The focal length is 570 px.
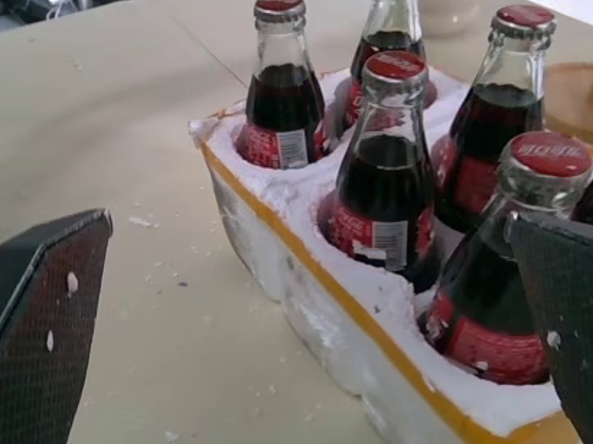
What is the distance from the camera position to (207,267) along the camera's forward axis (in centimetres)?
40.5

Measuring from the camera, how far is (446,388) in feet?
0.74

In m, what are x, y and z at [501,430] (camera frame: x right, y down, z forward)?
(0.072, 0.074, 0.214)

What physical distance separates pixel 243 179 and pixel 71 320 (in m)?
0.24

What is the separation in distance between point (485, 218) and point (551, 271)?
5.24 inches

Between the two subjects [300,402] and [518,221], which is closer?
[518,221]

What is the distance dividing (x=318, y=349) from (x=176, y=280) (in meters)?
0.12

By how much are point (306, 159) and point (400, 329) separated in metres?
0.13

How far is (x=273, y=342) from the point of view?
1.181 ft

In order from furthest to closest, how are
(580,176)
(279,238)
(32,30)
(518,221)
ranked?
(32,30) > (279,238) > (580,176) > (518,221)

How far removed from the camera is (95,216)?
9.2cm

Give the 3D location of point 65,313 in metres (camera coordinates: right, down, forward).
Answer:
(-0.032, 0.013, 0.076)

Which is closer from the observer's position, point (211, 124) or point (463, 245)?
point (463, 245)

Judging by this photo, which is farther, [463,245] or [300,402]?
[300,402]

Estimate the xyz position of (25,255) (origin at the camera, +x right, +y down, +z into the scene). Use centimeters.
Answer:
(-3.6, 0.5, 7.1)

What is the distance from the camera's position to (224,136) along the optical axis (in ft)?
1.11

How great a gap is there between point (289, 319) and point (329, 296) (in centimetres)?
9.0

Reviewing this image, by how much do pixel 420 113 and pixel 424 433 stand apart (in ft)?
0.45

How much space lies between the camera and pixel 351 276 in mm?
265

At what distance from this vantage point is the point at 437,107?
13.22 inches

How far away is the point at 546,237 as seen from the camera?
0.315 feet

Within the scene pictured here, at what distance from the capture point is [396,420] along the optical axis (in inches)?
10.97

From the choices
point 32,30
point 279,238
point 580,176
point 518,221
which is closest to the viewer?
point 518,221
